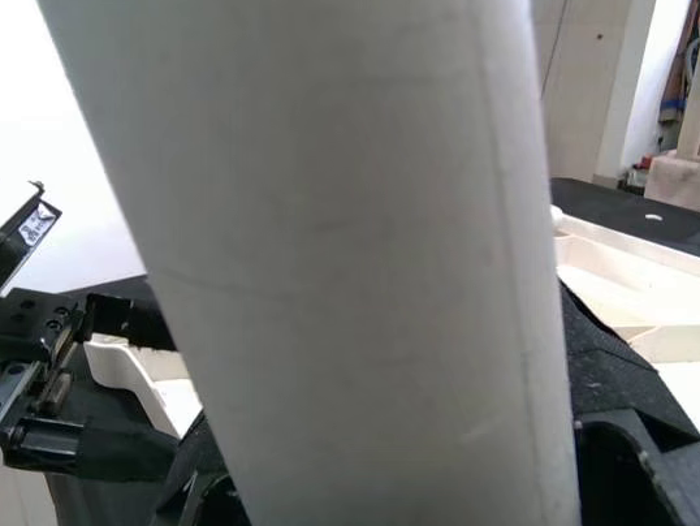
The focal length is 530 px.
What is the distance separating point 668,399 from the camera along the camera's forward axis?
66 mm

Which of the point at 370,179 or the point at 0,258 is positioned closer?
the point at 370,179

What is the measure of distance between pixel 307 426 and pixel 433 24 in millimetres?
41

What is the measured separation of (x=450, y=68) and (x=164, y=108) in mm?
25

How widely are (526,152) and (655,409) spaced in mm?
37

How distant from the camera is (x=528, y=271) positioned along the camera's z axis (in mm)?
55

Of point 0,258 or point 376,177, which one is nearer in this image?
point 376,177

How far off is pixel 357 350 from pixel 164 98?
29mm

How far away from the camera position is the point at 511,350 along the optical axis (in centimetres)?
5.6

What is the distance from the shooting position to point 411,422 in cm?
5.6

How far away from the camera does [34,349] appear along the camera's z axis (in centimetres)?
21.4

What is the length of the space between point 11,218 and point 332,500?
18.6 centimetres

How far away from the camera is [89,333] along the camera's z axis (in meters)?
0.261

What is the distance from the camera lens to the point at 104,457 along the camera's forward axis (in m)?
0.212

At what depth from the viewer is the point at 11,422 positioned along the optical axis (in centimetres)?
19.7

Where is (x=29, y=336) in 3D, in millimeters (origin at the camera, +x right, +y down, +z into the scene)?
(-129, 29, 214)

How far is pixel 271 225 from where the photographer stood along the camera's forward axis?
0.048m

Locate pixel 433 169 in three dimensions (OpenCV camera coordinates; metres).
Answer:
(0.007, -0.008, 0.047)

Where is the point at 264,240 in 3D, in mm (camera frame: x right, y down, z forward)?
(-8, -2, 48)
